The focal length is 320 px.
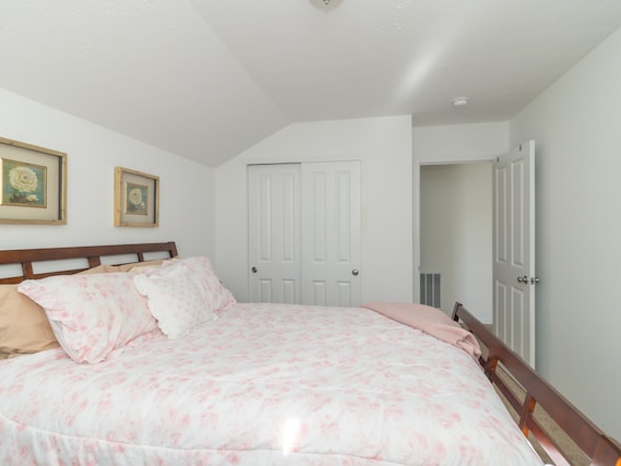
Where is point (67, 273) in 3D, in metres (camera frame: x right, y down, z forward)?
(-1.36, 0.23, 1.85)

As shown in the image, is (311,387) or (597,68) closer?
(311,387)

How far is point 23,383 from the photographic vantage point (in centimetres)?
123

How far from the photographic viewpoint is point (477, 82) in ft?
8.11

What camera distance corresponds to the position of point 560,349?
2.45m

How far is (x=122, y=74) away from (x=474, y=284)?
15.1 ft

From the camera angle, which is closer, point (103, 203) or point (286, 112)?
point (103, 203)

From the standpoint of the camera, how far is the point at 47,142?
180 centimetres

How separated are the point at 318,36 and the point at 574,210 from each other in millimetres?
2109

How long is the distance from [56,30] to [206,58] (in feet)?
2.55

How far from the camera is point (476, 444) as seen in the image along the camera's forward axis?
3.01 feet

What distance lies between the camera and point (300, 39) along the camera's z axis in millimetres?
1942

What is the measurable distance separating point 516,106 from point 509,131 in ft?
1.56

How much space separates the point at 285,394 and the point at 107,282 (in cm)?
106

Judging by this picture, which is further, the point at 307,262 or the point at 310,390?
the point at 307,262

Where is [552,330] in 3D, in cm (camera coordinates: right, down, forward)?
(194, 78, 256)

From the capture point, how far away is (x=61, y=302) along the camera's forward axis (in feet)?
4.47

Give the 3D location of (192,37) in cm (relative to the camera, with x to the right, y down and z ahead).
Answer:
(-66, -110, 184)

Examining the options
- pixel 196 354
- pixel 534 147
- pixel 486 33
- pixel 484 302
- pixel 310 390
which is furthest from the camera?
pixel 484 302

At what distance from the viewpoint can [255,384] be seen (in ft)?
3.90

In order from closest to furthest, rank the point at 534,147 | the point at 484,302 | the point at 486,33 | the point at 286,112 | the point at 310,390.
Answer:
the point at 310,390, the point at 486,33, the point at 534,147, the point at 286,112, the point at 484,302

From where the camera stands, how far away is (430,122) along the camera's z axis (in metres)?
3.42

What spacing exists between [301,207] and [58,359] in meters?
2.42
